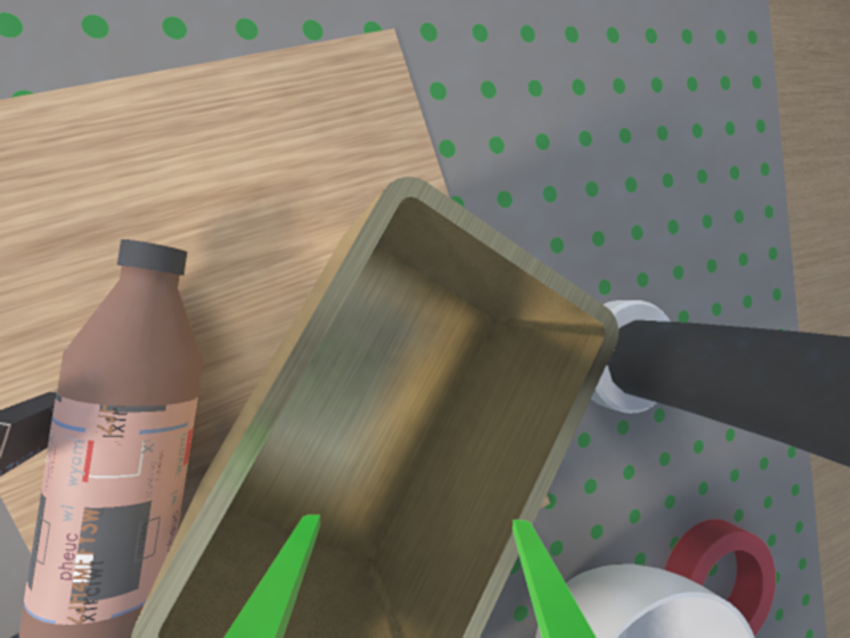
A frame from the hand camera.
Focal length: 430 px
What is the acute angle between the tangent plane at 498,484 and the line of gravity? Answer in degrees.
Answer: 0°
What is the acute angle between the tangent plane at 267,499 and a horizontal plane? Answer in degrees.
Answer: 0°
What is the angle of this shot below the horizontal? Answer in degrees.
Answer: 72°
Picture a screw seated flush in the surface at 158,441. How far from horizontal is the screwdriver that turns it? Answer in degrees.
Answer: 49°
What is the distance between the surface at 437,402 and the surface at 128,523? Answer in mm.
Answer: 182 mm
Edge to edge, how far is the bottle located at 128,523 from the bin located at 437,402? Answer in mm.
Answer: 4 mm
